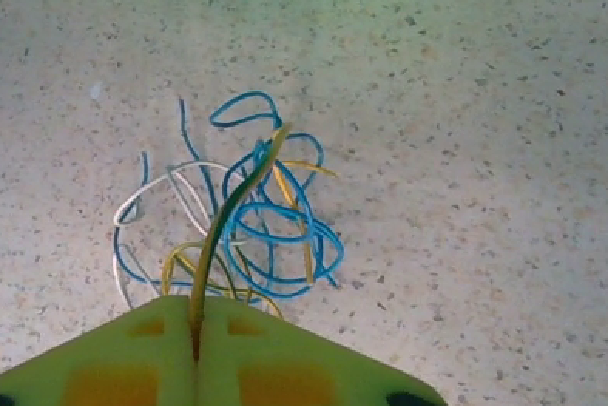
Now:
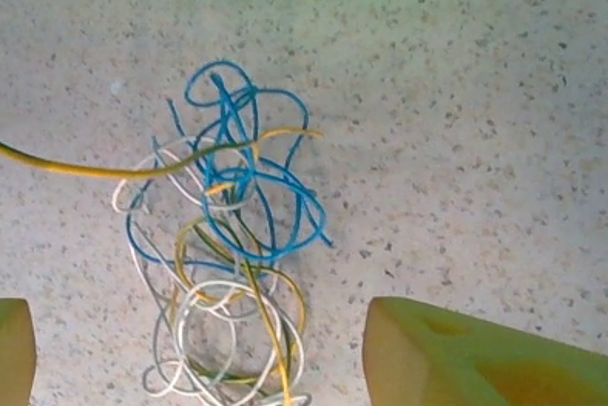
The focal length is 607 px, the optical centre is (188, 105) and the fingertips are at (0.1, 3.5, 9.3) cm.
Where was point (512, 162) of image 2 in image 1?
[507, 204]
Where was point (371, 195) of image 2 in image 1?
[365, 226]
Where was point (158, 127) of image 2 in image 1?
[141, 138]
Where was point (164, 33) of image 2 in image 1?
[149, 38]
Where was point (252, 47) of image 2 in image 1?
[244, 62]
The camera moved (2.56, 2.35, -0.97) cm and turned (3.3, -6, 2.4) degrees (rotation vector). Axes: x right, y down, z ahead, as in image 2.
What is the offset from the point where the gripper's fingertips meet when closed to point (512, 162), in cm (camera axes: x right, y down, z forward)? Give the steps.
Same point in image 1: (507, 204)
Lens distortion: small
Without the rotation = (507, 204) rotated by (-3.3, 6, -2.4) degrees = (602, 232)
Shift in x = 602 - 512 = 90 px
Pixels from centre = 602 - 188 = 414 px
Depth = (focal length * move right - pixels from centre * move ahead) / shift = (607 * 2.56 - 414 * (-0.97)) / 90 = (1553.92 - (-401.58)) / 90 = 1955.5 / 90 = 21.7 cm
Right of the camera = (x - centre x) * depth / focal length = (512 - 188) * 21.7 / 607 = 11.6 cm
Down from the camera = (y - centre y) * depth / focal length = (162 - 105) * 21.7 / 607 = 2.0 cm
From the fingertips = (right, down, depth) - fingertips = (11.6, 2.0, 21.7) - (0.1, 3.5, 9.3) = (11.5, -1.5, 12.4) cm
Between the fingers? no
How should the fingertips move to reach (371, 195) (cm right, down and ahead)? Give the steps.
Same point in image 1: (365, 226)
Lens distortion: small
Without the rotation = (365, 226) rotated by (-3.3, 6, -2.4) degrees = (445, 259)
Shift in x = 445 - 371 = 74 px
Pixels from centre = 445 - 188 = 257 px
Depth = (focal length * move right - pixels from centre * move ahead) / shift = (607 * 2.56 - 257 * (-0.97)) / 74 = (1553.92 - (-249.29)) / 74 = 1803.21 / 74 = 24.4 cm
Right of the camera = (x - centre x) * depth / focal length = (371 - 188) * 24.4 / 607 = 7.4 cm
Down from the camera = (y - centre y) * depth / focal length = (195 - 105) * 24.4 / 607 = 3.6 cm
From the fingertips = (right, down, depth) - fingertips = (7.4, 3.6, 24.4) - (0.1, 3.5, 9.3) = (7.3, 0.1, 15.1) cm
Between the fingers? no
